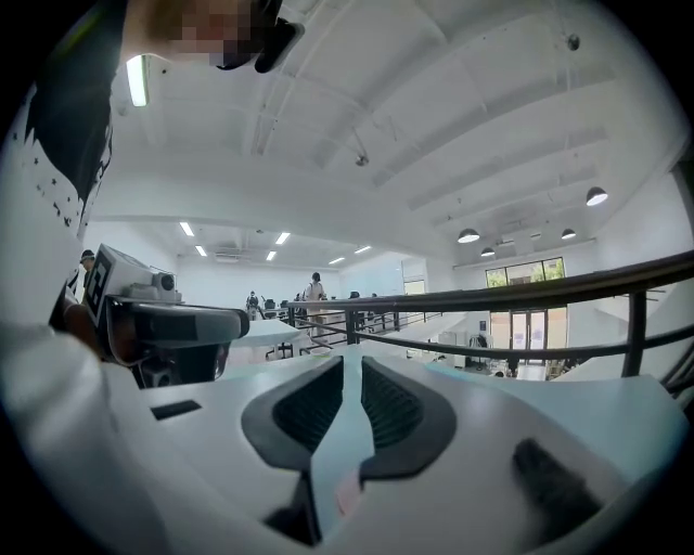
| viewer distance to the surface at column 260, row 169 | 240 cm |
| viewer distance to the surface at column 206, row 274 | 586 cm |
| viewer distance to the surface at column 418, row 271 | 579 cm |
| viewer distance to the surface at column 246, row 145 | 201 cm |
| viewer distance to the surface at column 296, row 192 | 283 cm |
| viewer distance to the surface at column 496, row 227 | 510 cm |
